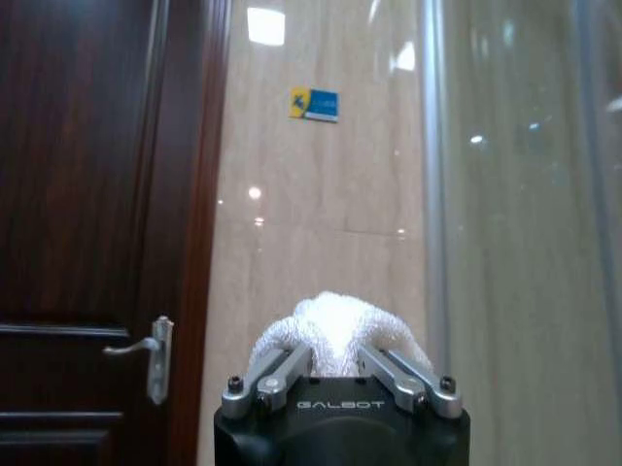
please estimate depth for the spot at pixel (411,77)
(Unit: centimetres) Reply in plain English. From the viewpoint of this photo, the spot at pixel (411,77) is 82.8 cm away.
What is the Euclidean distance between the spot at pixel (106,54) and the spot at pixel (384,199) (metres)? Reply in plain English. The Euclidean distance from the spot at pixel (106,54) to the spot at pixel (384,199) measures 0.768 m.
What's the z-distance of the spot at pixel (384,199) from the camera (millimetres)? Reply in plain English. The z-distance from the camera to the spot at pixel (384,199) is 758 mm.
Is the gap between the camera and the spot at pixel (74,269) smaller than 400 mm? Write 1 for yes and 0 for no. 0
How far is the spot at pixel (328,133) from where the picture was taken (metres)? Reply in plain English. The spot at pixel (328,133) lies at roughly 0.768 m from the camera.
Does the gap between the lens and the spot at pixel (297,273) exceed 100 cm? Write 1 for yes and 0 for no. 0
